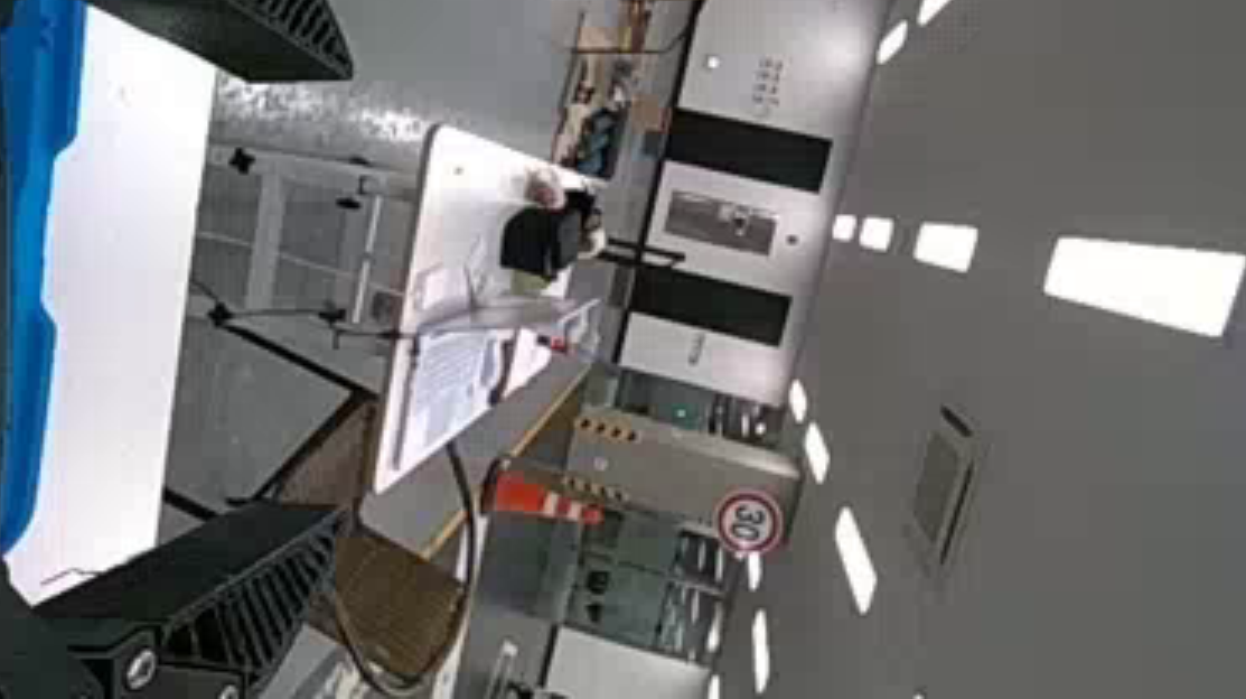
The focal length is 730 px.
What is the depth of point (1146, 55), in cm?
302.1
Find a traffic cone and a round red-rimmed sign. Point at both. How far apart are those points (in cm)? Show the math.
Traffic cone: at (522, 499), depth: about 490.2 cm
Round red-rimmed sign: at (750, 512), depth: about 509.5 cm
Difference across the image: about 158.1 cm
Depth difference = 509.5 - 490.2 = 19.3 cm
Distance = sqrt(difference across the image^2 + depth difference^2) = sqrt(158.1^2 + 19.3^2) = 159.3 cm
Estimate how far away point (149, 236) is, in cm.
50.5
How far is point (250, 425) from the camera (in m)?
2.047
